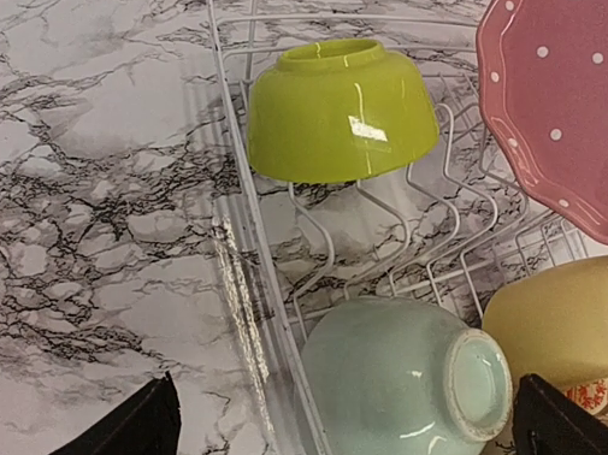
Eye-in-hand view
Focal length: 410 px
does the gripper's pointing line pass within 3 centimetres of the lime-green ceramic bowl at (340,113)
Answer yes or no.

No

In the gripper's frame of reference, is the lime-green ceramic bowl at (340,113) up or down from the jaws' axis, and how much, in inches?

1.7 inches up

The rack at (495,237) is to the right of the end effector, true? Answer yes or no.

Yes

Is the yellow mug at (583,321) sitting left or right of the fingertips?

Right

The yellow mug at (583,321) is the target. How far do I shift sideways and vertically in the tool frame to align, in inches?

4.9 inches right / 1.8 inches down

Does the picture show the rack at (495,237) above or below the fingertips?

Above

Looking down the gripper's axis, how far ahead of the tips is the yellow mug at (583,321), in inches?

2.9 inches

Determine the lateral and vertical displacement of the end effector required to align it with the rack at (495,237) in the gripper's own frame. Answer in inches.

4.9 inches right / 3.0 inches down

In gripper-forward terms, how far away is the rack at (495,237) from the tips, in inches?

8.3 inches

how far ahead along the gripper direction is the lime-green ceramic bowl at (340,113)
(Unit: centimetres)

12.1 centimetres

